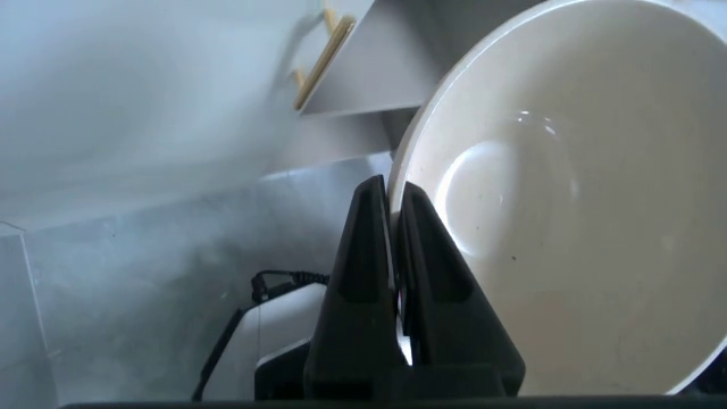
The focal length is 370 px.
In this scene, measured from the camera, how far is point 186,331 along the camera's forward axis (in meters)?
0.787

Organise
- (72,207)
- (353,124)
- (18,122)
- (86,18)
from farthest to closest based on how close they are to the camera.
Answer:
(353,124) → (72,207) → (18,122) → (86,18)

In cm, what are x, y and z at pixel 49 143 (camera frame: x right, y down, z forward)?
(-30.3, -6.3, 35.4)

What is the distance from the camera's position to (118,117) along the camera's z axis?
0.345 metres

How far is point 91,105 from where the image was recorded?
1.016 feet

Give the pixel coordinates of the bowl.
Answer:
[569, 194]

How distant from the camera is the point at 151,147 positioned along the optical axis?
438mm

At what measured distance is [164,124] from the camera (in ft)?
1.272

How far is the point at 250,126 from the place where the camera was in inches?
18.69

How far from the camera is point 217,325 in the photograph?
0.818 metres

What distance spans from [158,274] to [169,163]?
382 mm

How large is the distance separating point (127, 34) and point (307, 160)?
25.42 inches

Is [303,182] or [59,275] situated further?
[303,182]

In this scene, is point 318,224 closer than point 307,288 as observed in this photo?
No

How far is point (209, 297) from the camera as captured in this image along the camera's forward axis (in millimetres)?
823

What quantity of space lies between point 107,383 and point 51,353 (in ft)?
0.365

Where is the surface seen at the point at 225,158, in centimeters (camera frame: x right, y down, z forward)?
(-21.2, -7.8, 57.0)

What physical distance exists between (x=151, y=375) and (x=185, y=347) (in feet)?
0.256
